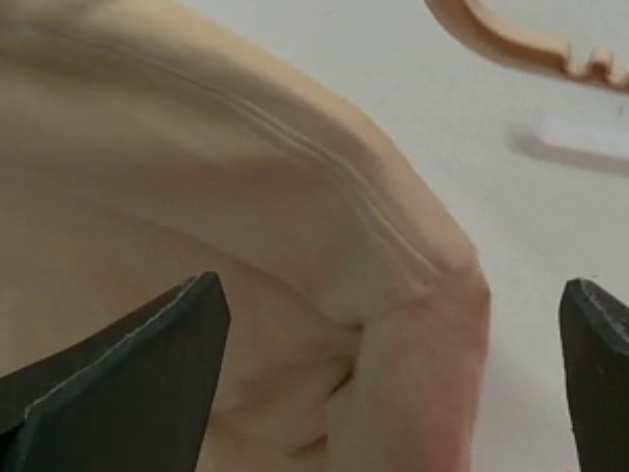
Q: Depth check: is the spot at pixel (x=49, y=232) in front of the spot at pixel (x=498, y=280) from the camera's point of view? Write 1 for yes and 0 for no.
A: 1
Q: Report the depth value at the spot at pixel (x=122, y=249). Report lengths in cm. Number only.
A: 29.7
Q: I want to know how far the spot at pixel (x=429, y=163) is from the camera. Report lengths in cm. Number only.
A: 62.7
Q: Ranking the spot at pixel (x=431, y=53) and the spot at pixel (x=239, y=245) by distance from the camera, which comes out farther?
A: spot at pixel (x=431, y=53)
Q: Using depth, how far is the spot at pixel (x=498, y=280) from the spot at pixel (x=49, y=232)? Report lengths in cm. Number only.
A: 34.3
